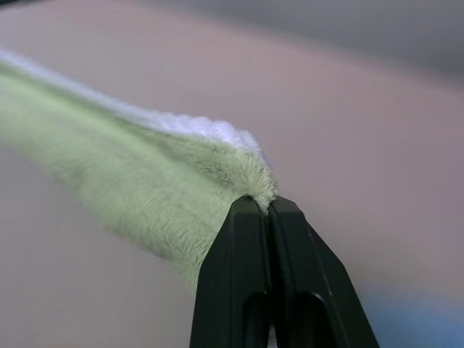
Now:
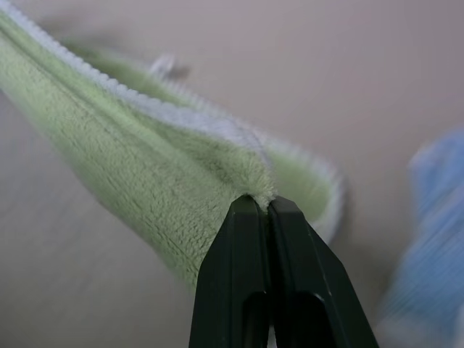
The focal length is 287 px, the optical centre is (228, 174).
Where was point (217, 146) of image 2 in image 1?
moved
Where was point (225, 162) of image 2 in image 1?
moved
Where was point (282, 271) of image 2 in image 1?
on the gripper
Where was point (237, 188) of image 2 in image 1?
moved
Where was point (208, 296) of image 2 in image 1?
on the gripper
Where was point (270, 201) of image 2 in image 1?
on the gripper
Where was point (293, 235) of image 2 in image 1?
on the gripper
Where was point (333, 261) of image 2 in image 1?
on the gripper
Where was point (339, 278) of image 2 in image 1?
on the gripper
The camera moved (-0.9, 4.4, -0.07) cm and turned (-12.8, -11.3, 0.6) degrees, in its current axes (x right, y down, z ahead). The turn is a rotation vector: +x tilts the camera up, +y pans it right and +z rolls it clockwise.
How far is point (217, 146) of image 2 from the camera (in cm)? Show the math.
Match in image 1: it moved, so can't triangulate
Depth by eye ≈ 10.3 cm
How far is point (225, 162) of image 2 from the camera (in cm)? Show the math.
Match in image 1: it moved, so can't triangulate
Depth by eye ≈ 10.0 cm
